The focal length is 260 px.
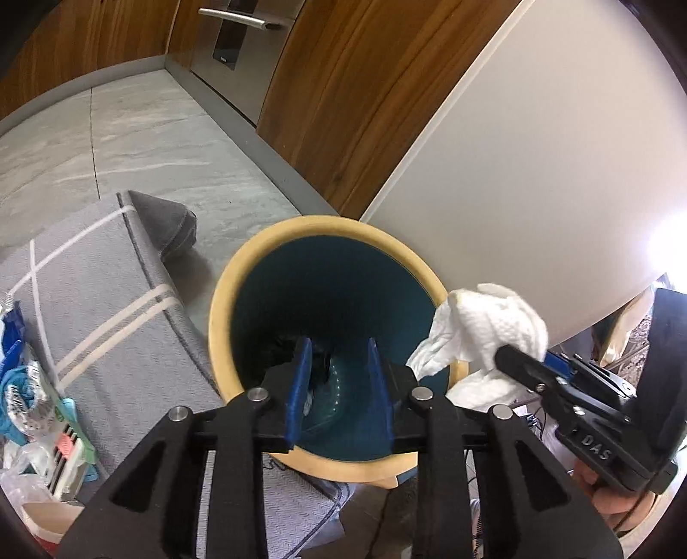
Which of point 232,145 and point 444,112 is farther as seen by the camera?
point 232,145

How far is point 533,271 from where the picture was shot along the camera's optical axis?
0.781 feet

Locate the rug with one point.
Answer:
(107,301)

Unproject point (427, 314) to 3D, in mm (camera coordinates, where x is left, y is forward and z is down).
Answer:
(-105, 306, 39)

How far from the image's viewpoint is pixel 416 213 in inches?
12.22

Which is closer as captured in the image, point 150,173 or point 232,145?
point 150,173

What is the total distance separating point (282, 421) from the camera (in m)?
0.068

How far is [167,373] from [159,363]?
10 mm

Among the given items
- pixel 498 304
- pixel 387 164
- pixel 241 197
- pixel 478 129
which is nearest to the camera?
pixel 498 304

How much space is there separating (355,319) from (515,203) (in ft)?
0.890

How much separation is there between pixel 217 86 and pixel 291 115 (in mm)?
416

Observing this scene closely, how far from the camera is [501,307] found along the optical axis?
15.2 cm

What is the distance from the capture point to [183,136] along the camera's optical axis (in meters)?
0.626

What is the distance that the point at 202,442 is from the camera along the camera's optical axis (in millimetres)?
62

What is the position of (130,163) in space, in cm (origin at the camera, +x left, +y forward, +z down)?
(57.3, 49.8, -32.5)

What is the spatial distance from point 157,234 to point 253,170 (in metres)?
0.445

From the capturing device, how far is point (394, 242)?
302 mm

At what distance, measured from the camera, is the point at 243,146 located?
0.673 m

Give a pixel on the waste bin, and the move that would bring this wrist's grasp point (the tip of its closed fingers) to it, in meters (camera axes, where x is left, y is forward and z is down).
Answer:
(326, 232), offset (0.014, 0.149, -0.087)
